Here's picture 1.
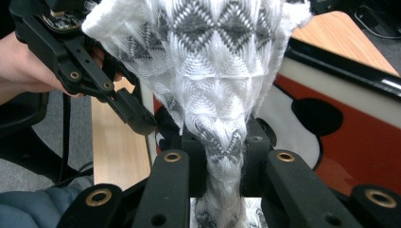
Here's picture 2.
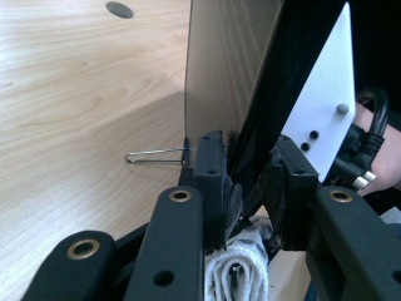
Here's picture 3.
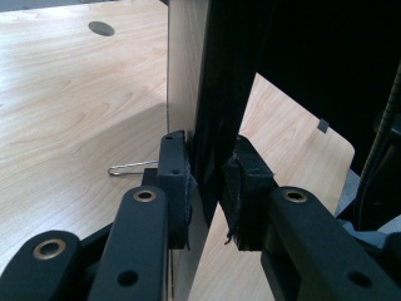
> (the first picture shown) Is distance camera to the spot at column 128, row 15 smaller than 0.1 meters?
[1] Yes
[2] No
[1] Yes
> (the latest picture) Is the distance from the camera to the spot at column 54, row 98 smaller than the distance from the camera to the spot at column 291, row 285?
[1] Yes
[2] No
[2] No
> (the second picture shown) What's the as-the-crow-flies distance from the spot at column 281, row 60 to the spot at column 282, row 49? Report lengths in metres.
0.003 meters
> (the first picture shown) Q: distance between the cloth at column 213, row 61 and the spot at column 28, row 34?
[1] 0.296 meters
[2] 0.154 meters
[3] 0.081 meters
[2] 0.154 meters
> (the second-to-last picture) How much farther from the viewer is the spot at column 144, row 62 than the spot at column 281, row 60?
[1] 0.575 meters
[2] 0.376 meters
[2] 0.376 meters
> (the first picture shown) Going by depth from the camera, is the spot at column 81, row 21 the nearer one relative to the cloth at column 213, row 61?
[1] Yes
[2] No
[2] No
